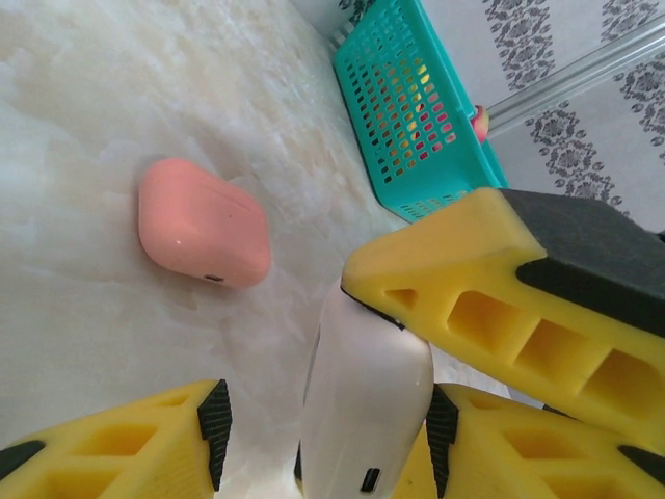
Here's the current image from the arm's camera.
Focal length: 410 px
Please estimate how far the white charging case at pixel (365, 385) lies from the spot at (244, 165). 17 centimetres
Compare the salmon-pink charging case at pixel (203, 221) with the spot at (626, 305): which one is closer to the camera? the spot at (626, 305)
What's the camera's distance to the white charging case at pixel (365, 385)? 8 centimetres
For the spot at (160, 49) and the spot at (94, 294), how much farther from the camera is the first? 8 centimetres
the depth at the spot at (244, 165)? 22 centimetres
Is the spot at (334, 352) out past 20 centimetres from the camera? Return a boolean. false
Tell me the distance from the viewpoint to the spot at (421, 420). 8 centimetres
